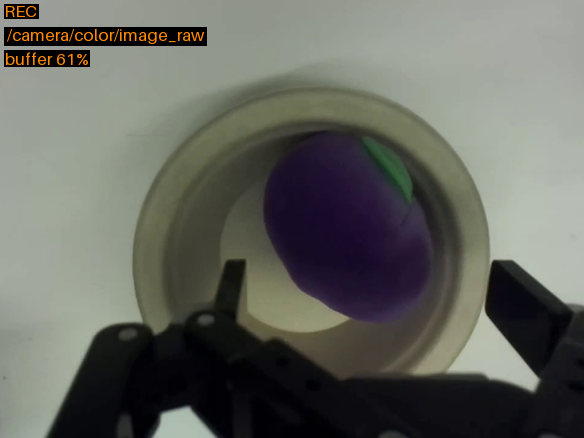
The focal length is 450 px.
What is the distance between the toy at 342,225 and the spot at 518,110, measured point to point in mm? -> ~122 mm.
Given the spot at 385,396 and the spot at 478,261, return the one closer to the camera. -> The spot at 385,396.
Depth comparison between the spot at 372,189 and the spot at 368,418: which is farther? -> The spot at 372,189.
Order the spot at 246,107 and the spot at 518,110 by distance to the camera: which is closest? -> The spot at 246,107.
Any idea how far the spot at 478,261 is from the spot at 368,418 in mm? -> ~148 mm.
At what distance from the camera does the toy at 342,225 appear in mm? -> ~170 mm.
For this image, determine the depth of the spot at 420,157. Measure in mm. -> ~189 mm.
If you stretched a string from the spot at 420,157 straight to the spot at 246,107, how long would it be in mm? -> ~75 mm.
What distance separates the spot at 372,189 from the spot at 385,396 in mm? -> ~95 mm.
